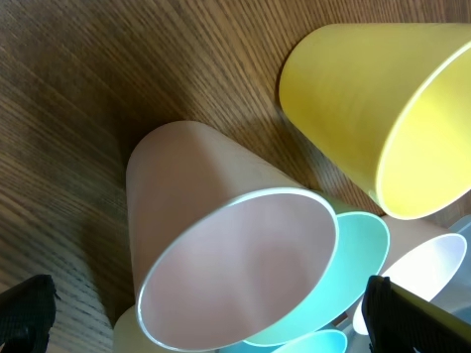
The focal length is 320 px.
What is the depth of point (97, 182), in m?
0.17
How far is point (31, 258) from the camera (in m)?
0.17
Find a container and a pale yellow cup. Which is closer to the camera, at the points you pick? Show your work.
Container: pixel (233, 230), depth: about 16.6 cm
Pale yellow cup: pixel (403, 93), depth: about 10.0 cm
Depths: 10.0 < 16.6
Closer: pale yellow cup
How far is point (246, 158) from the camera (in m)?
0.12
